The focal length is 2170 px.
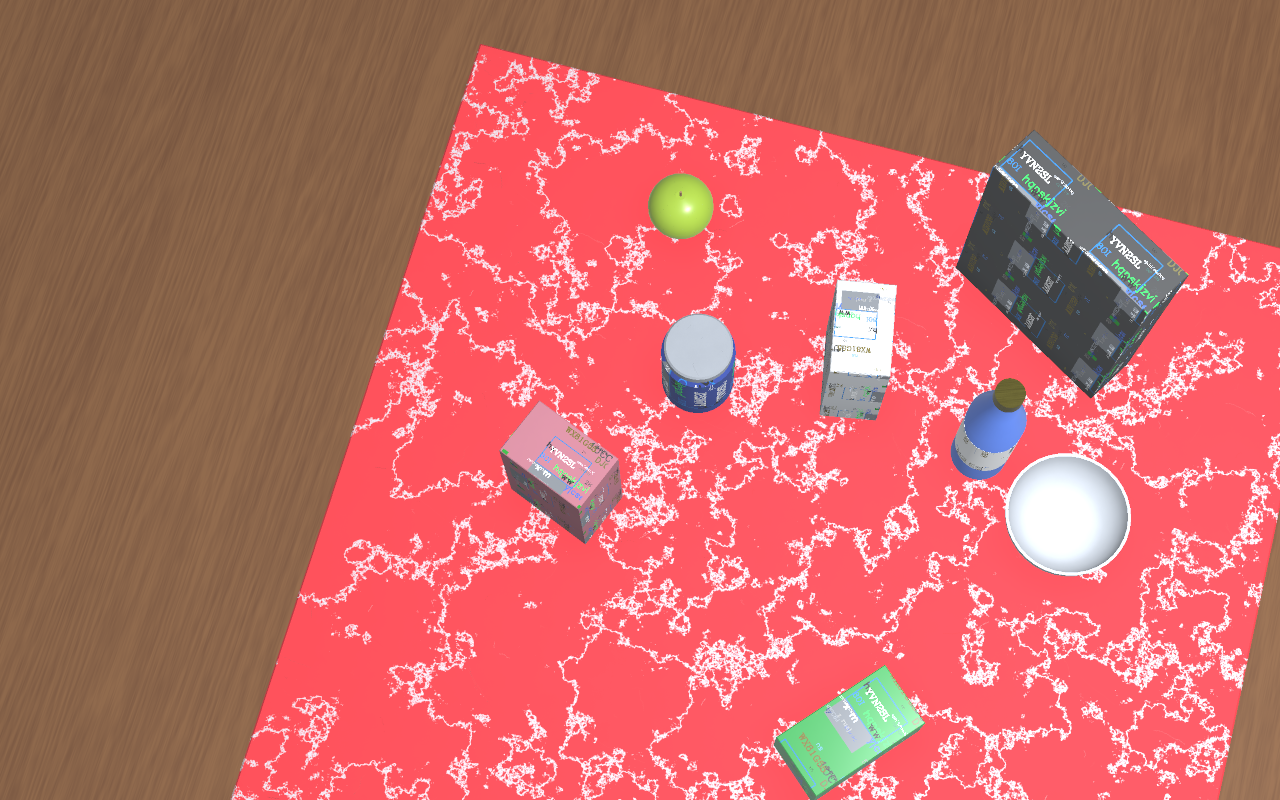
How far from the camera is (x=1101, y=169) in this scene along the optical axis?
3395 mm

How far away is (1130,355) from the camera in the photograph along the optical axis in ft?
7.472

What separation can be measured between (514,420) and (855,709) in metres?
0.481

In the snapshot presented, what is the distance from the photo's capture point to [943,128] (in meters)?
3.418

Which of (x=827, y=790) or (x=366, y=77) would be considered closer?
(x=827, y=790)

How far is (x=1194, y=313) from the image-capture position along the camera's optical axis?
235.3cm

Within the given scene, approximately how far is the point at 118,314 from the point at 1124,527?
1740 millimetres

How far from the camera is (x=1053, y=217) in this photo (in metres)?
2.073

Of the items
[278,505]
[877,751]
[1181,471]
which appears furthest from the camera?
[278,505]

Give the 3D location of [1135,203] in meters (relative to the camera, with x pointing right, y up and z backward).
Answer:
(0.772, 0.306, -3.378)

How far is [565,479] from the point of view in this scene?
2.143 metres

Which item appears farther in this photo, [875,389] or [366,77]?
[366,77]

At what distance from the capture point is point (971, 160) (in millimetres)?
3403

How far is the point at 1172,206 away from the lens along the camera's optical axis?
132.92 inches

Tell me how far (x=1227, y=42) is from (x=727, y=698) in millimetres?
1711

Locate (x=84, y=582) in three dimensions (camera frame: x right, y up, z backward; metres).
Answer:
(-0.831, -0.273, -3.244)

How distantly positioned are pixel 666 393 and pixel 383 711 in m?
0.449
